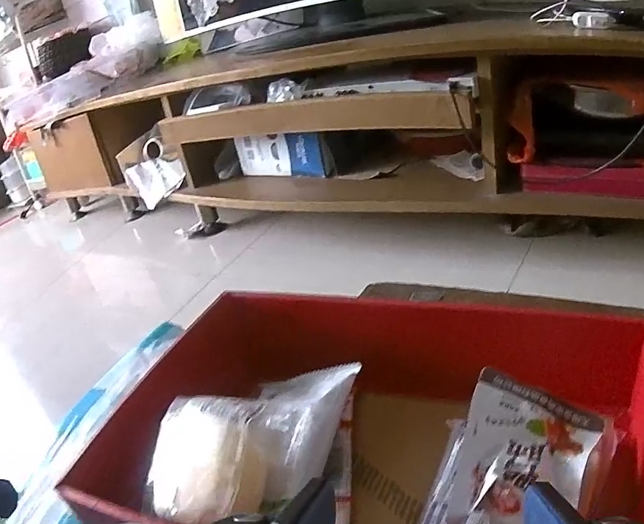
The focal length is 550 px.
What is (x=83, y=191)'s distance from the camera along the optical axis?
1592 millimetres

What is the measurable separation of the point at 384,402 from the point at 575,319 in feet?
0.434

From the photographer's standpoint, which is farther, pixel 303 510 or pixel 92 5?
pixel 92 5

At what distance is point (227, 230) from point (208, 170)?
15.3 cm

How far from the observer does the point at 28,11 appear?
5.198 feet

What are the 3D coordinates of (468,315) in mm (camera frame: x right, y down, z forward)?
(84, 30, 307)

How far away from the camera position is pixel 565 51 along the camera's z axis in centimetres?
69.1

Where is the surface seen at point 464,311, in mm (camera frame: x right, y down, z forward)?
(81, 28, 307)

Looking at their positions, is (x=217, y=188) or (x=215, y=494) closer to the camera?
(x=215, y=494)

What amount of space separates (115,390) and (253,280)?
2.131 ft

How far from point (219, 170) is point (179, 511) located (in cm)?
108.2

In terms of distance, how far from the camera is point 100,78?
1.354 meters

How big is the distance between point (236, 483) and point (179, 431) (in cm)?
4.2

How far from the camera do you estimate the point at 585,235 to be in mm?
918

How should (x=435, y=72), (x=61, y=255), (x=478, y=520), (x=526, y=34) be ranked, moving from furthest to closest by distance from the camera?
(x=61, y=255)
(x=435, y=72)
(x=526, y=34)
(x=478, y=520)

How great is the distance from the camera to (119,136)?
1.492m

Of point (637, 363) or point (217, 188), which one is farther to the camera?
point (217, 188)

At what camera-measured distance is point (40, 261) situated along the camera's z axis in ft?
5.233

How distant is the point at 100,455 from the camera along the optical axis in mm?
269

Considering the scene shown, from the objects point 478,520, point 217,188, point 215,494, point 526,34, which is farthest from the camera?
point 217,188

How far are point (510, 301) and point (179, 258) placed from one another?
0.964 meters

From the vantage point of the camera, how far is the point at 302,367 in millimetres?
373

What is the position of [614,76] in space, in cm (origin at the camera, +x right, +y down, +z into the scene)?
(42.4, -30.4, 72.0)
